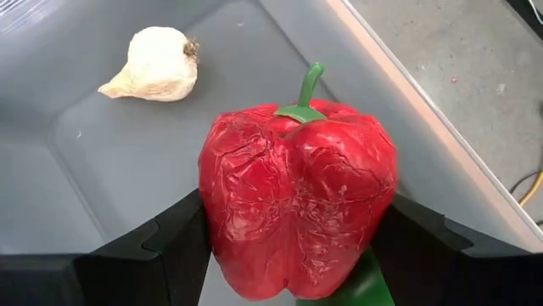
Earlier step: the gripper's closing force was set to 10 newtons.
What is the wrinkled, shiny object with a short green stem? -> A red pepper
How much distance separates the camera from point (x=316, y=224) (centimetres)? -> 7.9 cm
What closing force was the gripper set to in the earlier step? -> 10 newtons
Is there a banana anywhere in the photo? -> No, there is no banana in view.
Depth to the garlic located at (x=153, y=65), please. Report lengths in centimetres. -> 15.0 cm
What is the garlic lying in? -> The garlic is lying in a grey bin.
